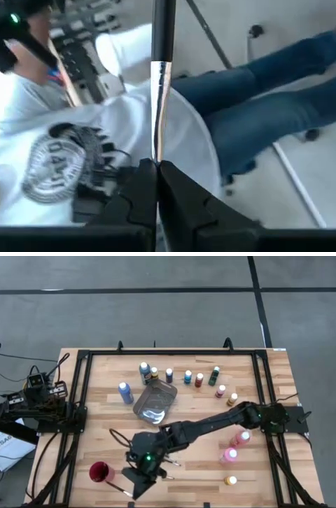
Range to the surface at (257, 29)? Report lengths in m.
1.50 metres.

Along the viewing direction, how far away is the surface at (304, 15)? Report lengths in m.
1.29 metres.

What distance is the surface at (319, 157) from the camera at? Report lengths in m.
1.60 metres.

What distance is the surface at (199, 188) from the camera at? Report lengths in m.
0.08 metres.

Measure how far the surface at (169, 186) and the surface at (199, 188) are from each other. Report lengths in m.
0.01 metres.

Guess how far the surface at (169, 186) is from the lens. Report lengths in m.
0.08 metres.

What is the distance between the surface at (147, 23) and the surface at (257, 29), measured point to point? Report lengths in m.
1.40 metres.

How far does the camera sit from the surface at (236, 193)? Report lengths in m.
2.51 metres.

